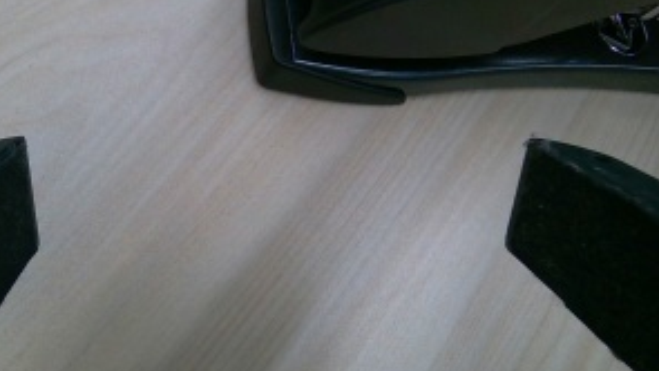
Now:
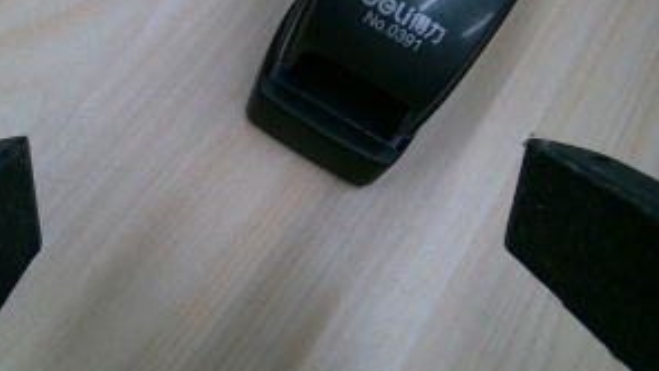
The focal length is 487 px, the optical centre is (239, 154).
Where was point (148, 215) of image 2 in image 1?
[256, 145]
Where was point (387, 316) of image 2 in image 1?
[461, 240]
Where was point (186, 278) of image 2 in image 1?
[290, 199]
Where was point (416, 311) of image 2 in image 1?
[485, 238]
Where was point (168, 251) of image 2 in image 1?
[274, 176]
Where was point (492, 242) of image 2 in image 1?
hidden
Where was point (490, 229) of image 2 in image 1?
hidden
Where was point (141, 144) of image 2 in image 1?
[247, 85]
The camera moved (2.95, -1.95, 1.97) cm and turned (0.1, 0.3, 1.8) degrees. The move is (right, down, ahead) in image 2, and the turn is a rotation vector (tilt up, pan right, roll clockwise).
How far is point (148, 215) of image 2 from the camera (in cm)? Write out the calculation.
In image 1: (256, 145)
Lens distortion: small
With the camera's turn undone = (256, 145) rotated by (-0.1, -0.3, -1.8) degrees = (253, 145)
Shift in x = 253 - 148 = 105 px
Pixels from centre = 253 - 239 = 14 px
Depth = (focal length * move right - pixels from centre * move ahead) / shift = (487 * 2.95 - 14 * 1.97) / 105 = (1436.65 - 27.58) / 105 = 1409.07 / 105 = 13.4 cm
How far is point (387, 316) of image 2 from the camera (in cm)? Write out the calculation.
In image 1: (461, 240)
Lens distortion: small
With the camera's turn undone = (461, 240) rotated by (-0.1, -0.3, -1.8) degrees = (461, 234)
Shift in y = 234 - 316 = -82 px
Pixels from centre = 234 - 154 = 80 px
Depth = (focal length * move down - pixels from centre * move ahead) / shift = (487 * (-1.95) - 80 * 1.97) / (-82) = (-949.65 - 157.6) / (-82) = -1107.25 / (-82) = 13.5 cm
